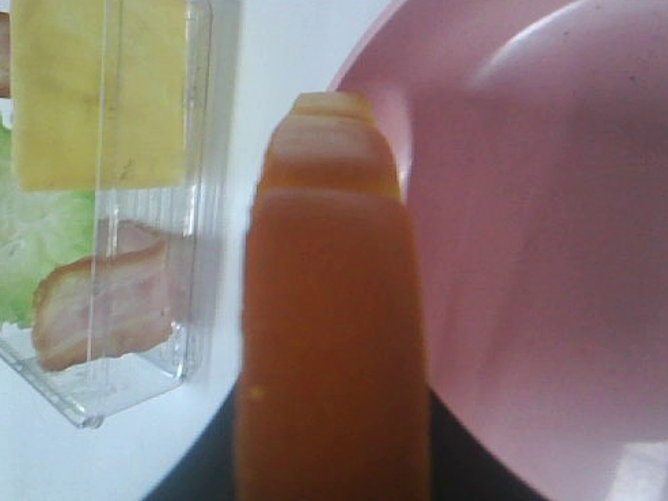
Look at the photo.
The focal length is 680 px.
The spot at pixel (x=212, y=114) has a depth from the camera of 29.2 cm.
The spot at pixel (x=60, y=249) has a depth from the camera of 37.2 cm.
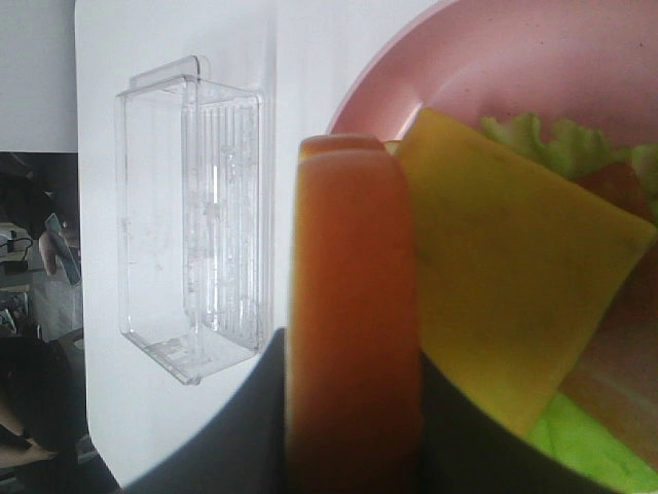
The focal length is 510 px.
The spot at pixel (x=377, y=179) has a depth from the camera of 8.4 cm.
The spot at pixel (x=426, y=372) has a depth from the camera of 9.3 cm.
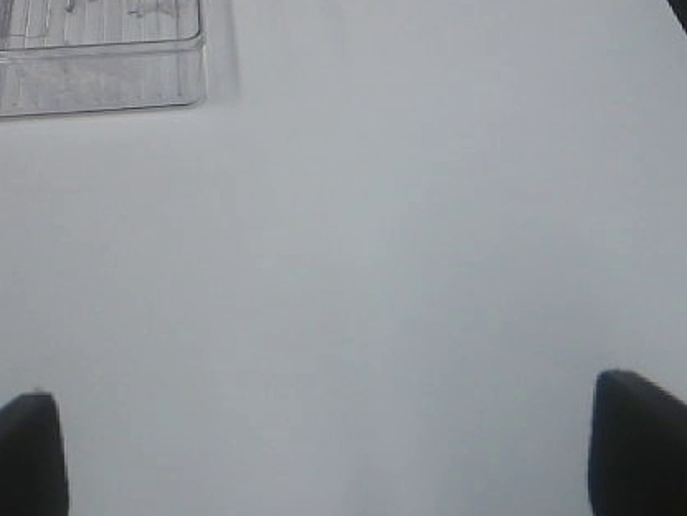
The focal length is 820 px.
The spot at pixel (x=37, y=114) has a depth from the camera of 43.1 cm.
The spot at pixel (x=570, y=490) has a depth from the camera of 34.1 cm.
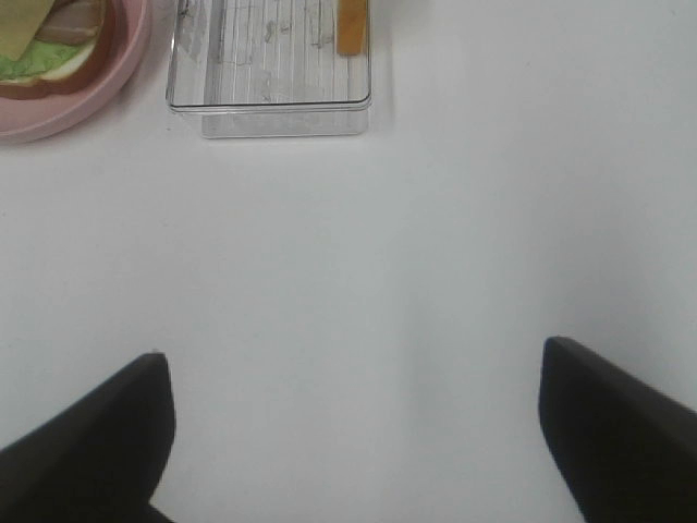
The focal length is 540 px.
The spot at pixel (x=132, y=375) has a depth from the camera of 10.4 cm.
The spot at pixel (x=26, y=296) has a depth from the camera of 36.7 cm.
